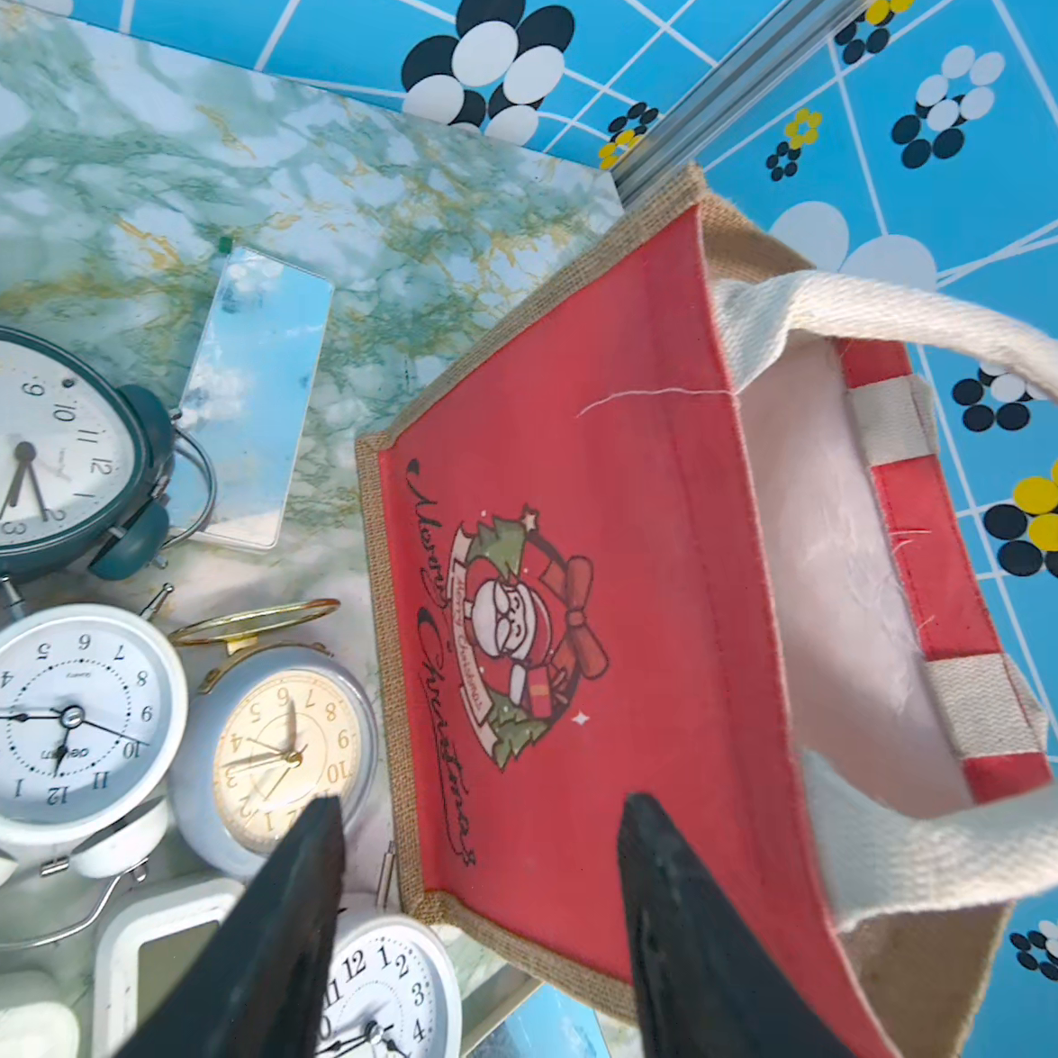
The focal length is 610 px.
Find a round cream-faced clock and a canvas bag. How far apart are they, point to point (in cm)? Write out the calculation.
Round cream-faced clock: pixel (276, 748), depth ≈ 25.8 cm
Canvas bag: pixel (679, 601), depth ≈ 19.6 cm
Offset across the image ≈ 16.5 cm
Depth offset = 25.8 - 19.6 = 6.2 cm
Total distance = √(offset across the image² + depth offset²) = √(16.5² + 6.2²) = 17.6 cm
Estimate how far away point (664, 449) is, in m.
0.20
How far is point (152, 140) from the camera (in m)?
0.35
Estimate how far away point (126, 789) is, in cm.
22.0
